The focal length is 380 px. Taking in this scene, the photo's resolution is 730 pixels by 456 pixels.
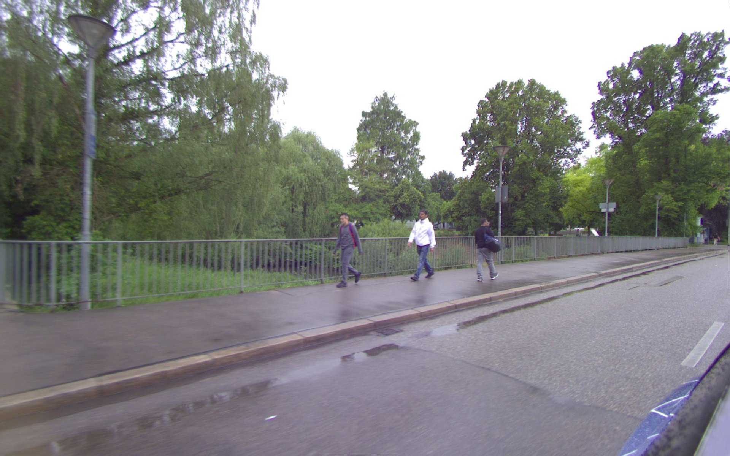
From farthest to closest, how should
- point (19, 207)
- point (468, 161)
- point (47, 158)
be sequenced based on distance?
1. point (468, 161)
2. point (19, 207)
3. point (47, 158)

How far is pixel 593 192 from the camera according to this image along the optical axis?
59.5 meters

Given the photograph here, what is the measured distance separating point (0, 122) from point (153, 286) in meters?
13.0

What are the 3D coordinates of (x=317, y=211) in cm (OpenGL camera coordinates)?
(-668, 184, -5961)

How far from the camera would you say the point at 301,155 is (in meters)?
61.4

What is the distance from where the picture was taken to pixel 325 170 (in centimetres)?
6343

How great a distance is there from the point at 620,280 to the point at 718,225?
196ft

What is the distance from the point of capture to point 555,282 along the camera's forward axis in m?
9.63

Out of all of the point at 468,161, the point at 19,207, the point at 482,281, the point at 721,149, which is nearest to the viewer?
the point at 482,281

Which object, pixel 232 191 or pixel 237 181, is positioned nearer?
pixel 237 181

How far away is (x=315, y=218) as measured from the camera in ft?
193

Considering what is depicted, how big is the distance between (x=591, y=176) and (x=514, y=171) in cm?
2188

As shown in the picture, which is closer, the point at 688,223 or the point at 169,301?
the point at 169,301

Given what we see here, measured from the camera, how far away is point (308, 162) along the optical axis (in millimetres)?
61341

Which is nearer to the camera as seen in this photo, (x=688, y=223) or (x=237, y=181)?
(x=237, y=181)

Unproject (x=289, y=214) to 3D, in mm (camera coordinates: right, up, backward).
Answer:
(-10991, 1322, -58780)

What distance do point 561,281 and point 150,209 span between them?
57.9 feet

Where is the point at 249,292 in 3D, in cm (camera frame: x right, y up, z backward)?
(-687, -408, -2347)

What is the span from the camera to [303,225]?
61035 millimetres

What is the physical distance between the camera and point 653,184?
41.5 metres

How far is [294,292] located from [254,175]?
22.8ft

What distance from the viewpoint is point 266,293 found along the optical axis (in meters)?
23.6

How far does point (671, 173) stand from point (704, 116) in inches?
241
